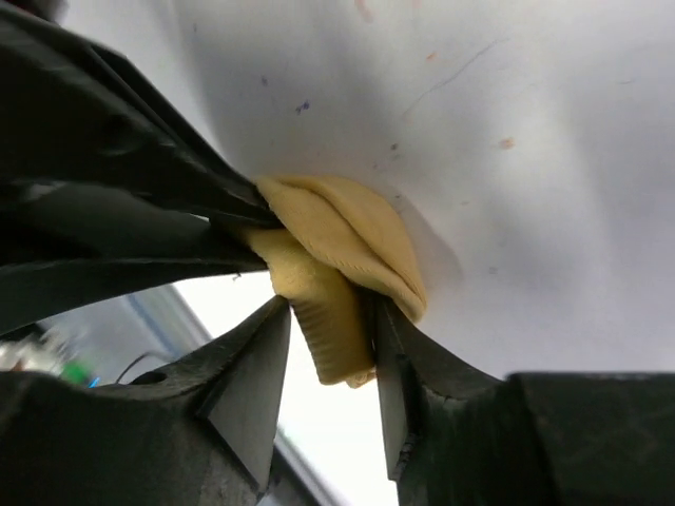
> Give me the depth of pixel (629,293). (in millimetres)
105mm
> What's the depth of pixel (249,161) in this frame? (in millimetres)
159mm
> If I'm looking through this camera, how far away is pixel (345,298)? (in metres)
0.135m
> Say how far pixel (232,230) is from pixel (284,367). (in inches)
1.9in
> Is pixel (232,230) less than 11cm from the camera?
no
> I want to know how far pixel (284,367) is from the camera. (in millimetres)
136mm
